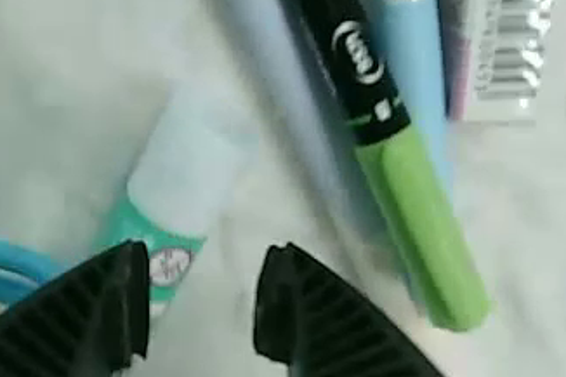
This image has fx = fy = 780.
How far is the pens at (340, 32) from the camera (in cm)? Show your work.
True span ≈ 1.2 cm
Endpoints: (313, 44), (367, 21)
Span in pixels = √((367 − 313)² + (44 − 21)²) = 59 px
Distance = focal length × true span ÷ span in pixels = 780 × 1.2 ÷ 59 = 15.9 cm
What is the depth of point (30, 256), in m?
0.19
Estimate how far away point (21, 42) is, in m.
0.18
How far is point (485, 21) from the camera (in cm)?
15.2
